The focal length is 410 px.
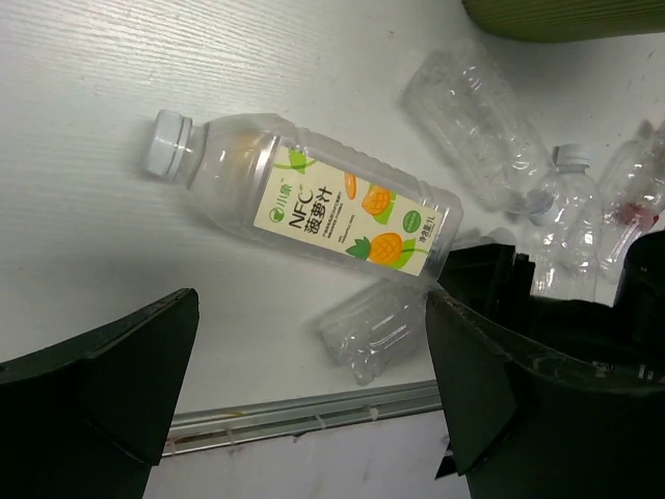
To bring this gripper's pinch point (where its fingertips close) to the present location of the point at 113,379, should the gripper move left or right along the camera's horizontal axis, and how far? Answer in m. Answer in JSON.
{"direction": "left", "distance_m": 0.043}

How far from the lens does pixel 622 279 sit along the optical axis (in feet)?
0.821

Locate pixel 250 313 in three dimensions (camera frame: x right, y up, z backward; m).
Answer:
(-0.064, -0.052, -0.352)

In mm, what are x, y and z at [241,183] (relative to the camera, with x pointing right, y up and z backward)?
(-48, 41, -237)

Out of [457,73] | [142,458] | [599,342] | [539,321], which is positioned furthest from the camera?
[457,73]

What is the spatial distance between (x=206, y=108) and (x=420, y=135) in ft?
0.619

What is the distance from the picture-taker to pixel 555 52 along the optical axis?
16.00 inches

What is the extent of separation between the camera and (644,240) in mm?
243

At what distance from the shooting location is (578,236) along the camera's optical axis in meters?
0.511

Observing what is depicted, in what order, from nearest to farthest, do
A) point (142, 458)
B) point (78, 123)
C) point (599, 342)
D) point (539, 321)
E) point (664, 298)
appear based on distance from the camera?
point (142, 458)
point (664, 298)
point (78, 123)
point (599, 342)
point (539, 321)

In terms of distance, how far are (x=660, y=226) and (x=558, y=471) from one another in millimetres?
687

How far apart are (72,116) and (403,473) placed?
508 mm

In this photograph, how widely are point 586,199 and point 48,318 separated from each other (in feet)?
1.868

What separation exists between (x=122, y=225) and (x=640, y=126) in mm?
589

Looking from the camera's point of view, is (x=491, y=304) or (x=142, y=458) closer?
(x=142, y=458)

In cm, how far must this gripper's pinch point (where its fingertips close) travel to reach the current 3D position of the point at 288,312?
22.2

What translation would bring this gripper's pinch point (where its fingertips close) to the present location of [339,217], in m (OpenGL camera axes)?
(0.015, 0.040, -0.116)

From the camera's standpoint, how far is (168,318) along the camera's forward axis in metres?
0.123

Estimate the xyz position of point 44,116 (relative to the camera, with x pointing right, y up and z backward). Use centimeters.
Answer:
(-17.5, 8.5, -25.1)

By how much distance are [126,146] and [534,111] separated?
15.22 inches

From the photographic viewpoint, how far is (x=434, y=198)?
30.2 cm

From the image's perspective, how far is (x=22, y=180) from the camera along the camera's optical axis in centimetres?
25.6

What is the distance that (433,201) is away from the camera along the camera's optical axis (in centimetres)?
30.0

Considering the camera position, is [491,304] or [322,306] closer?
[491,304]

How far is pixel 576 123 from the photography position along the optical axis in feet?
1.473

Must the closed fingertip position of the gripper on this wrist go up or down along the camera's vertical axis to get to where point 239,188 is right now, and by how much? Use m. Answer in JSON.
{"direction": "up", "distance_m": 0.055}

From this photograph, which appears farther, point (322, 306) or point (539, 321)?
point (322, 306)
